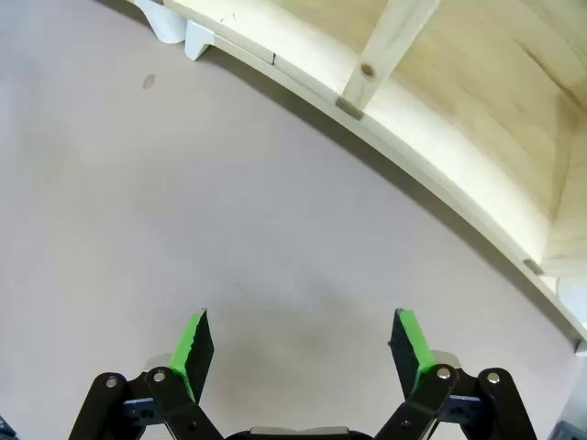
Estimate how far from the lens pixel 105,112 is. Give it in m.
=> approx. 0.25 m
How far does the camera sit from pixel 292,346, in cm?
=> approx. 25 cm
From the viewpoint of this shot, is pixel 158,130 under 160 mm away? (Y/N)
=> N
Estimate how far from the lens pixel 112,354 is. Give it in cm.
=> approx. 23 cm
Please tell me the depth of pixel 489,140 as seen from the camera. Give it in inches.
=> approx. 9 in
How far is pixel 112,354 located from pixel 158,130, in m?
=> approx. 0.19 m
